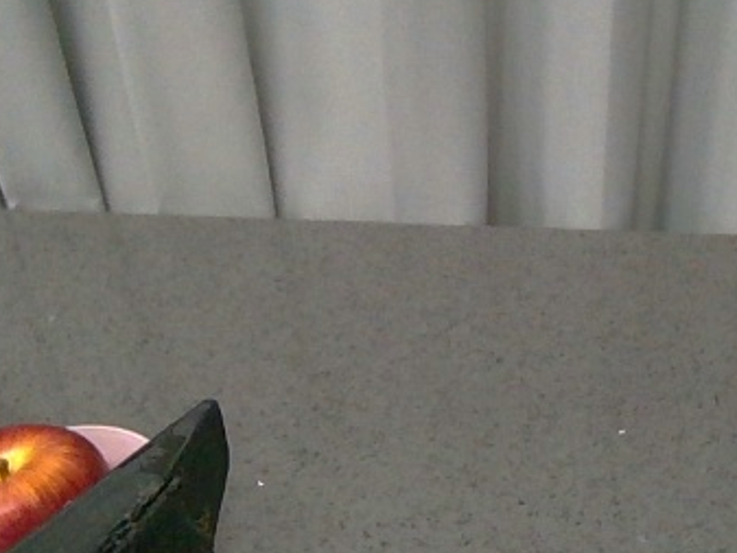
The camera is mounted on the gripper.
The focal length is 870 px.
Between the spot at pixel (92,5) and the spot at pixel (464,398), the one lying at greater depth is the spot at pixel (92,5).
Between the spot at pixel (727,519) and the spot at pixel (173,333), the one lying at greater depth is the spot at pixel (173,333).
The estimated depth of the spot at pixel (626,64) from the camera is six hundred twenty-seven millimetres.
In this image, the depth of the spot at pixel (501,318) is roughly five hundred ninety-eight millimetres.
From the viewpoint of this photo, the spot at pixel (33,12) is six hundred seventy-four millimetres away.
